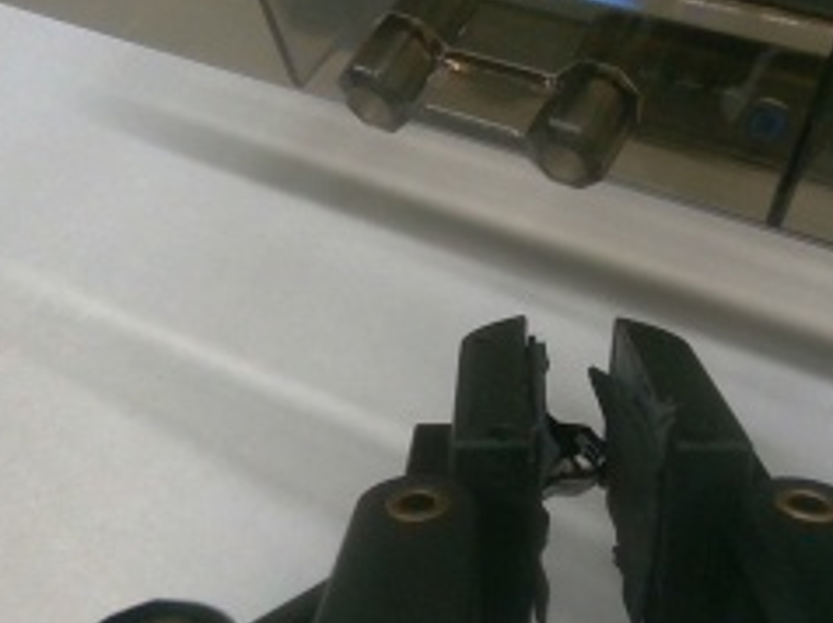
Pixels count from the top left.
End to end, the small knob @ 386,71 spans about 1.2 cm.
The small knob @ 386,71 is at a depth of 8.9 cm.
